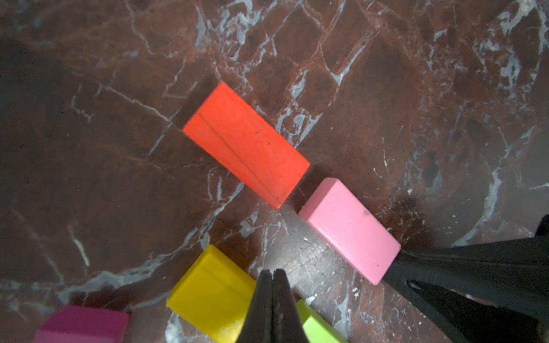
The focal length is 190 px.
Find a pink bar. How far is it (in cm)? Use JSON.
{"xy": [350, 230], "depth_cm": 11.0}
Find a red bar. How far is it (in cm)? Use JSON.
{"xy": [246, 143], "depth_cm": 9.5}
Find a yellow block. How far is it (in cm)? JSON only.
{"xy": [212, 292], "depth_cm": 9.4}
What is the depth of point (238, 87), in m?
0.108
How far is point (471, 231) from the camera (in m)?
0.154
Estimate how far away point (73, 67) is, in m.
0.090
